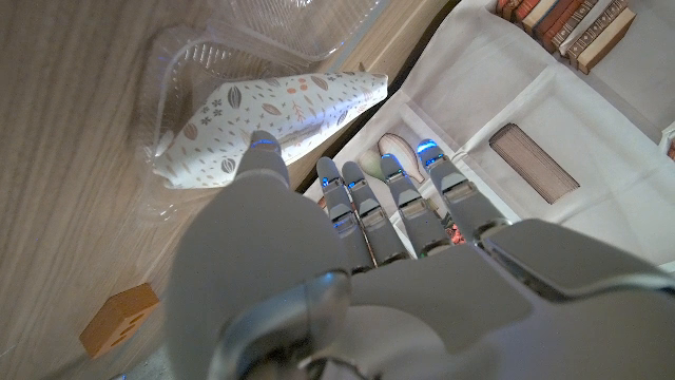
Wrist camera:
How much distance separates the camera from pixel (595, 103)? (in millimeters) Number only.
378

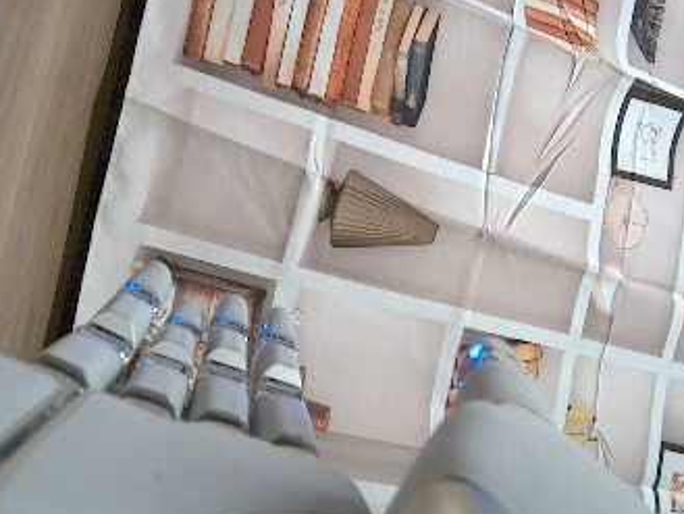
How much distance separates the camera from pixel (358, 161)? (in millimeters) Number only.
500

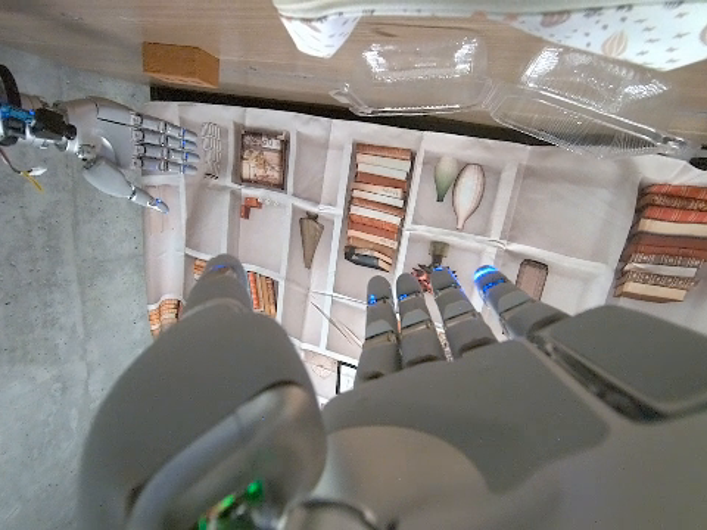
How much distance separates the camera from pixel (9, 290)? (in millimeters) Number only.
804

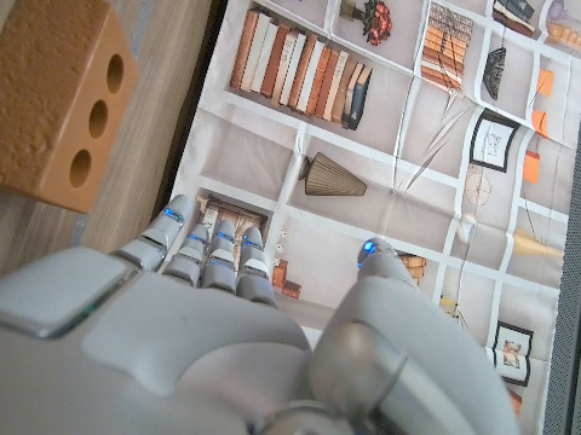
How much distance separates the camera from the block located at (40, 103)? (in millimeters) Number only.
118

